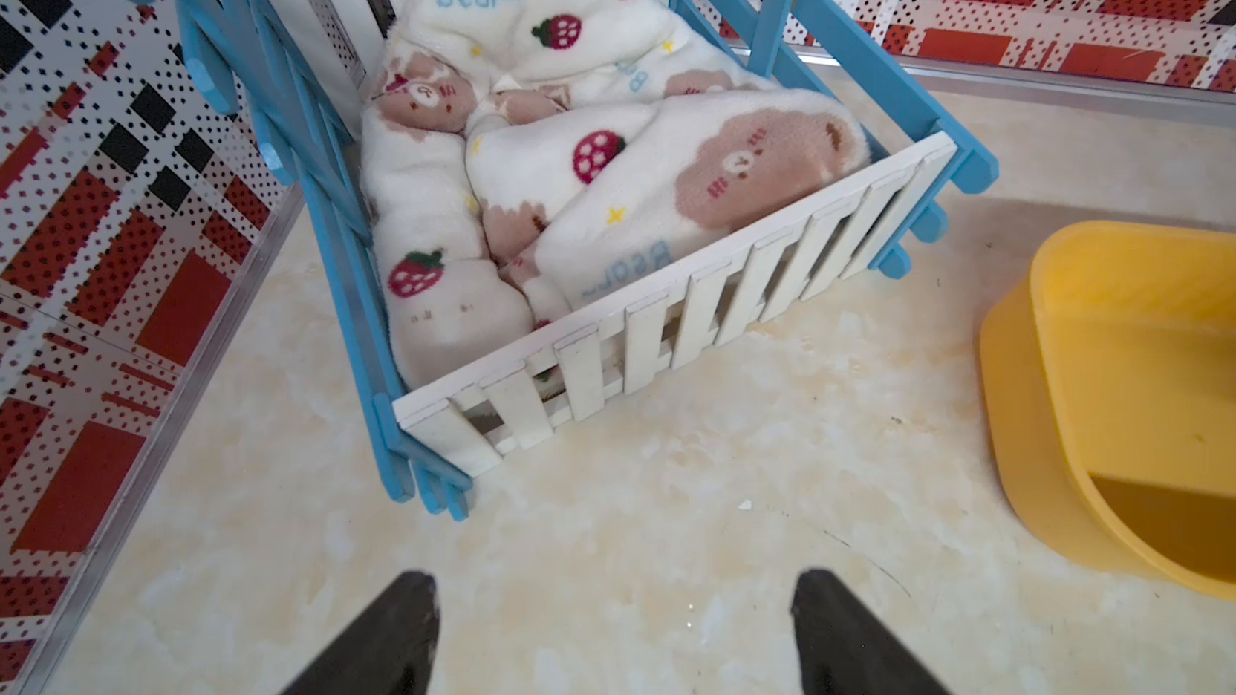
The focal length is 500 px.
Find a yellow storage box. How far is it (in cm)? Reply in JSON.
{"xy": [1147, 346], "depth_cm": 29.3}
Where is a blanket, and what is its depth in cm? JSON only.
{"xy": [573, 142], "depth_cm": 27.8}
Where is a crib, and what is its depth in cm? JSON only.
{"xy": [445, 429], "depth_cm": 20.5}
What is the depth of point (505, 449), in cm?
27.5
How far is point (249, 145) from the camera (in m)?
0.382
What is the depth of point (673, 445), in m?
0.280
